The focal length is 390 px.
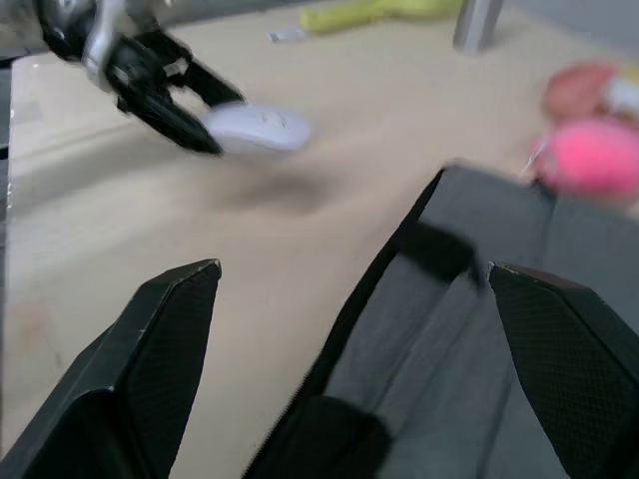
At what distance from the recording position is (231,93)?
35.2cm

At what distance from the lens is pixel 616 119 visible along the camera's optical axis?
395mm

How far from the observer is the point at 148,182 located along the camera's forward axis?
346 millimetres

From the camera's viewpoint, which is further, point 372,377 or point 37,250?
point 37,250

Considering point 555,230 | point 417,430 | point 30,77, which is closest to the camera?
point 417,430

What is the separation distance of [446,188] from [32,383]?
304mm

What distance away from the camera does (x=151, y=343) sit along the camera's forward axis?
0.064 m

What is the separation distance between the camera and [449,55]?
0.532 m

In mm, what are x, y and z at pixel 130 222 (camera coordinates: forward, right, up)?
(312, -152, 13)

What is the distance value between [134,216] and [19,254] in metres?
0.085

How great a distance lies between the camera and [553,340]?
7.5 centimetres

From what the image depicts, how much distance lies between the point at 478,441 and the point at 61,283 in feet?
0.913

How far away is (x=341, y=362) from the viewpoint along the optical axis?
0.203 m

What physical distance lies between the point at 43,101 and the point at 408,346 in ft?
1.624

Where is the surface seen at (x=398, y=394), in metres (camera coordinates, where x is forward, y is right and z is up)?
(0.194, 0.039, -0.077)

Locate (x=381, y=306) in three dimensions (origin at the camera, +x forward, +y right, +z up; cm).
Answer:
(22.7, 3.6, -4.0)

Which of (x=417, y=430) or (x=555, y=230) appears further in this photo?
(x=555, y=230)

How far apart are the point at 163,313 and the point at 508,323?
0.078 metres

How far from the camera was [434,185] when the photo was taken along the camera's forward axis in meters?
0.309

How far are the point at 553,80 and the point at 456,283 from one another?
1.136 ft

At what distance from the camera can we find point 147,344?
0.063m

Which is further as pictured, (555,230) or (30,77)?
(30,77)

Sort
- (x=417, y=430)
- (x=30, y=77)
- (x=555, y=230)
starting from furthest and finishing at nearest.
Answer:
(x=30, y=77)
(x=555, y=230)
(x=417, y=430)
